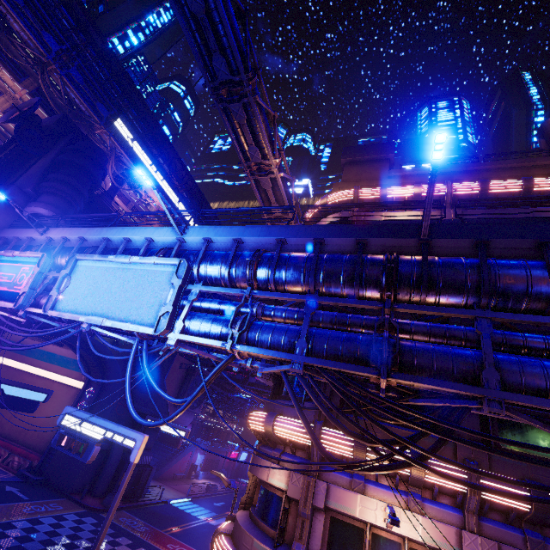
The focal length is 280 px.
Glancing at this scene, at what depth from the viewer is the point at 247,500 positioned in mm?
13469

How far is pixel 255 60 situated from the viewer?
1520cm

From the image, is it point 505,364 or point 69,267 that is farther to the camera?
point 69,267

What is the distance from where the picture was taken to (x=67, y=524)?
19.3 meters

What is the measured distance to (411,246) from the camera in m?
9.37

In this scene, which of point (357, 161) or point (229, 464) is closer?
point (357, 161)

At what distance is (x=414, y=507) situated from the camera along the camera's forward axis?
360 inches

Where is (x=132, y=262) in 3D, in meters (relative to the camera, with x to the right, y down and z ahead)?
(-6.21, -0.54, 12.02)

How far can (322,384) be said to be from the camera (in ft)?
38.5

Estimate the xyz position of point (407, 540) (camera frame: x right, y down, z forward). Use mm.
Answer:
(4225, 8463, 8750)

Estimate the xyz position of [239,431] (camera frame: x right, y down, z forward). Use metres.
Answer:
(-9.01, 39.60, 69.44)

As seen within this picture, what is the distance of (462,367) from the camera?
7457mm

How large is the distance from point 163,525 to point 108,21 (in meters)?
105

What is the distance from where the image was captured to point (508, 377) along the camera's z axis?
278 inches

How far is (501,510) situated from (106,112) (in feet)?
178

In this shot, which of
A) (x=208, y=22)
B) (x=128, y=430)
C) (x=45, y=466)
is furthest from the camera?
(x=45, y=466)

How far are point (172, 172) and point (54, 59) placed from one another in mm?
20844

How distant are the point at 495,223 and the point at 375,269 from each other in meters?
3.72

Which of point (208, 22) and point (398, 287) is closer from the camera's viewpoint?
point (398, 287)

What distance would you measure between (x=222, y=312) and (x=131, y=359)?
14.2 ft

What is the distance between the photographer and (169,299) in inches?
412

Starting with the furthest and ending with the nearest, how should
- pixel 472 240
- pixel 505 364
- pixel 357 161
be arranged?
pixel 357 161 > pixel 472 240 > pixel 505 364

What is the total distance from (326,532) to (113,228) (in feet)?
54.1
